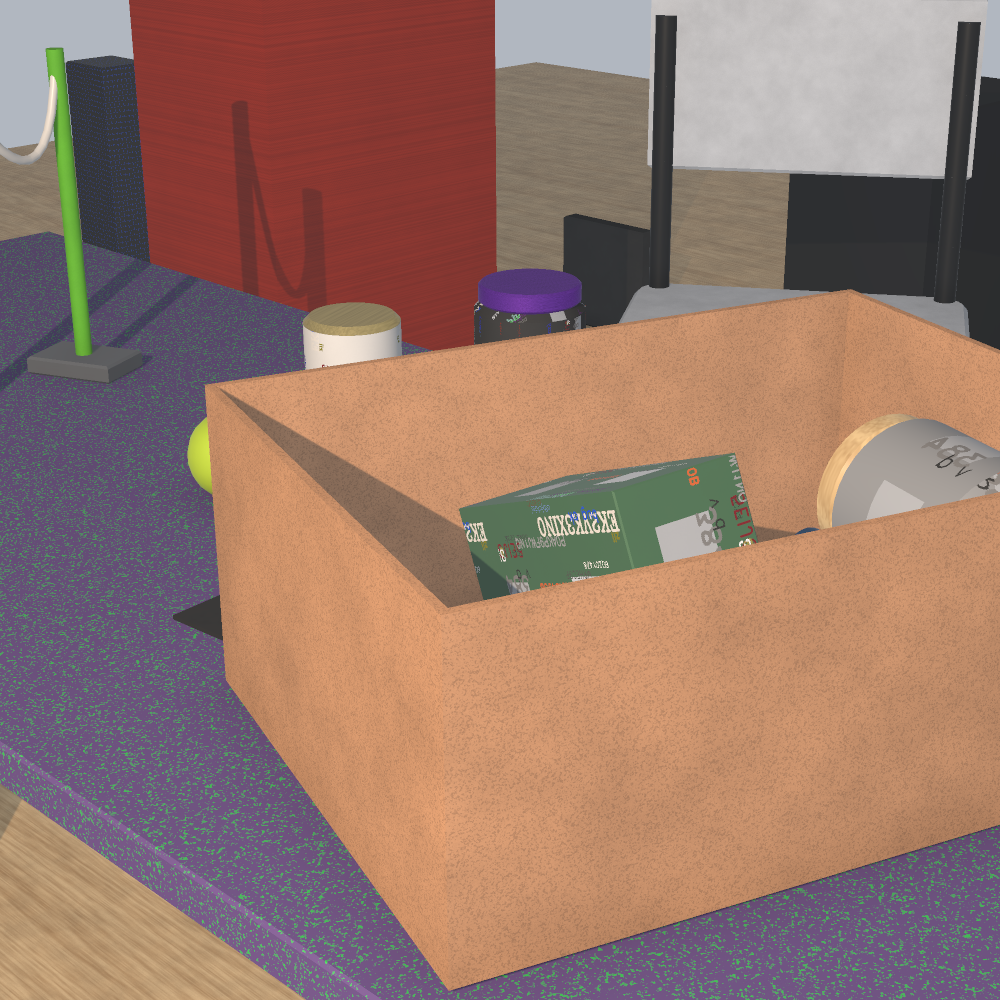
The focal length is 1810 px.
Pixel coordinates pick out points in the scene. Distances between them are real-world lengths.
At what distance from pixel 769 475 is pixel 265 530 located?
0.361 m

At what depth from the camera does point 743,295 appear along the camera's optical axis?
2423mm

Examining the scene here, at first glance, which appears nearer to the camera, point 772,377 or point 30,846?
point 772,377

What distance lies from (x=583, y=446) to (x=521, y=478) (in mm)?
41

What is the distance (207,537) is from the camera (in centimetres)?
117.7

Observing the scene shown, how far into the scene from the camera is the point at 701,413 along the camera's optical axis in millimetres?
1060

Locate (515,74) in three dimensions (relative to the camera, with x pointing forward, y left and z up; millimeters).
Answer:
(6980, -60, 1643)

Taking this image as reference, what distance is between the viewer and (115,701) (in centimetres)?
97.3

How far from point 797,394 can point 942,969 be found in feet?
1.384

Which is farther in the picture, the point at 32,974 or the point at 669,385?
the point at 32,974

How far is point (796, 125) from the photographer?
7.708 feet

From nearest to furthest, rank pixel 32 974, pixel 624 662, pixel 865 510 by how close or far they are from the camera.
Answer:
1. pixel 624 662
2. pixel 865 510
3. pixel 32 974

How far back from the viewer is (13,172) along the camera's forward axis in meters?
5.370

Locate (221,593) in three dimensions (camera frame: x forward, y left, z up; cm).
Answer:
(96.5, 14.9, -5.0)

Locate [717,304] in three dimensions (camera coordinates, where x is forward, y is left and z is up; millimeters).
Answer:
(2384, -287, 258)

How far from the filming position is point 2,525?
1.198 metres

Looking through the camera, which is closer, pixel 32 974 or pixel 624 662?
pixel 624 662

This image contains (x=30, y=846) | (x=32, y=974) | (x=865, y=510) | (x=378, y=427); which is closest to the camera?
(x=865, y=510)

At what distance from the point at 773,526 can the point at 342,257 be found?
1.255 meters

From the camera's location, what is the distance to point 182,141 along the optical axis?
226.7 centimetres

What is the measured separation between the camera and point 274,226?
218.0 centimetres

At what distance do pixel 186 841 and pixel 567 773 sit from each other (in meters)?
0.217

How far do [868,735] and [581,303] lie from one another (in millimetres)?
634
